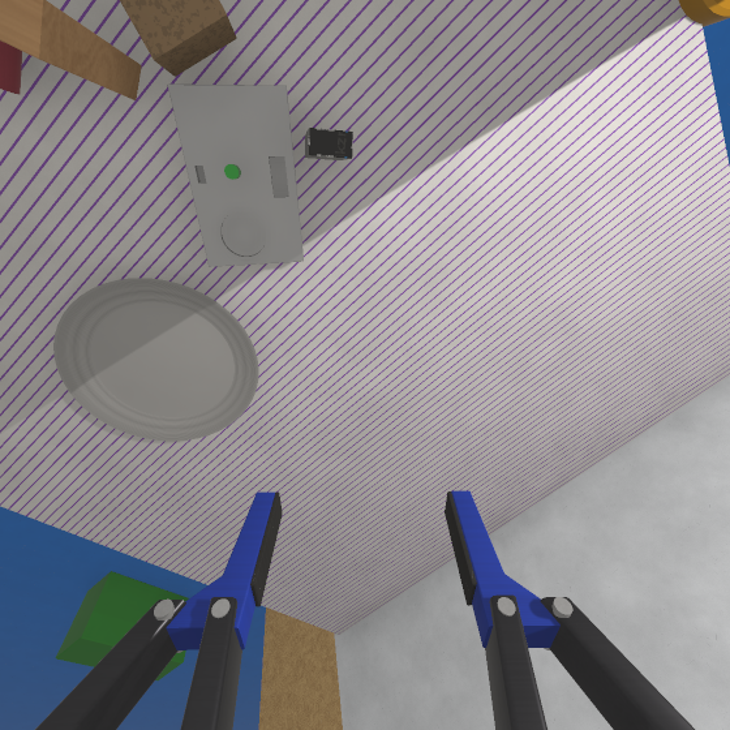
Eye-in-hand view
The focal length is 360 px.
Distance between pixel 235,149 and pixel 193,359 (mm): 190 mm
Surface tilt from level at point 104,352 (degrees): 0 degrees
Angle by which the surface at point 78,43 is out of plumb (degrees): 0 degrees
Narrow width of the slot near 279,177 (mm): 12 mm
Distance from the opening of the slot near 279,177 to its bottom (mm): 7 mm
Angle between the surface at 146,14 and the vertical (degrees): 73 degrees
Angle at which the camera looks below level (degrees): 60 degrees
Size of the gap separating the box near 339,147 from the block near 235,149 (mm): 9 mm
